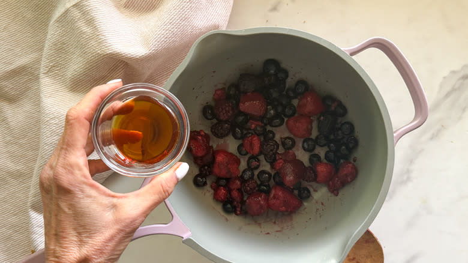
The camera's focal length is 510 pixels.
Tell me the distance from the camera to the small glass bowl at x=108, y=139.
A. 4.2 inches B. 8.2 inches C. 16.2 inches
C.
I want to know how far the strawberry at x=283, y=200 is from the glass bowl at x=140, y=129.
A. 1.7 inches B. 6.1 inches C. 3.2 inches
B.
In this image, is the glass bowl at x=140, y=129 over 8 inches away from the camera?
A. No B. Yes
B.
